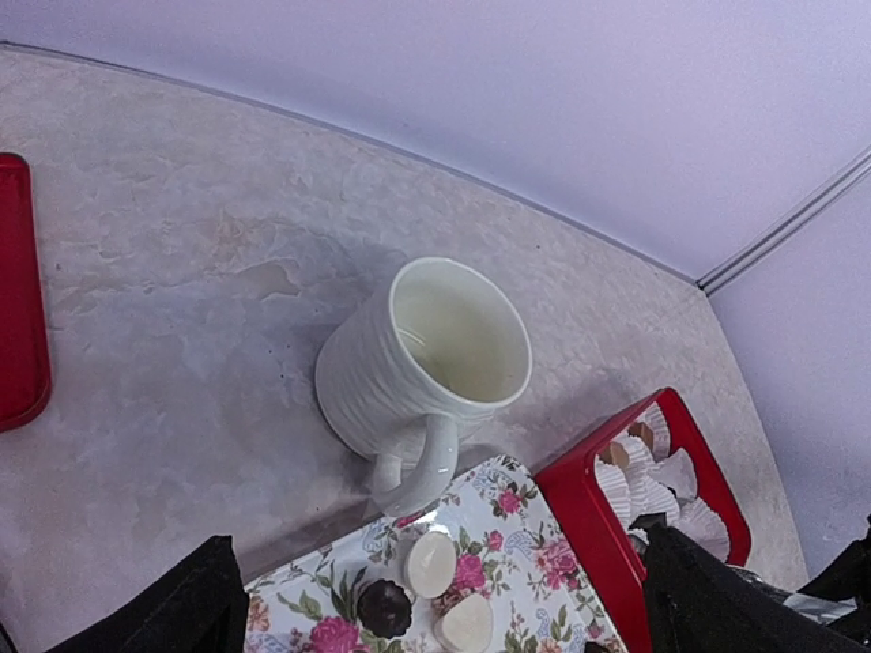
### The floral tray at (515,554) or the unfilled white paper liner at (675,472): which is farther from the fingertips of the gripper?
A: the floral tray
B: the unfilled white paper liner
B

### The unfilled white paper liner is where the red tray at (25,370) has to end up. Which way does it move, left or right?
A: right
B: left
A

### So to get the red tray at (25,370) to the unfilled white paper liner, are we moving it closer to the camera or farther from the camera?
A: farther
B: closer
A

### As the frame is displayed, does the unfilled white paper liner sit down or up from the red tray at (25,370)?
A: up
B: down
B

